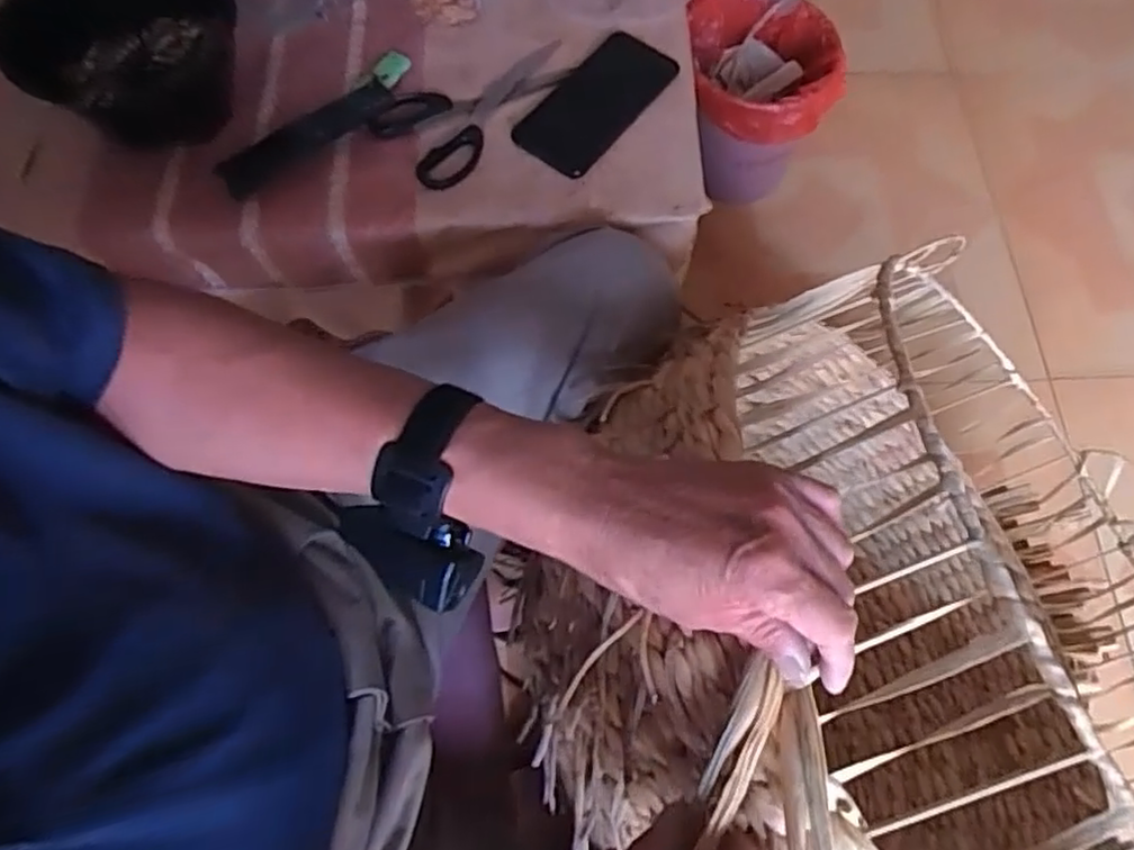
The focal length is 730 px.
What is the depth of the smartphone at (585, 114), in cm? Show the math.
Opposite edges: (539, 161), (653, 46)
Physical size across the view ~ 14.8 cm
Apparent size = sqrt((653 - 539)**2 + (161 - 46)**2) = 162 px
Depth = focal length * physical size / apparent size = 730 * 14.8 / 162 = 66.7 cm
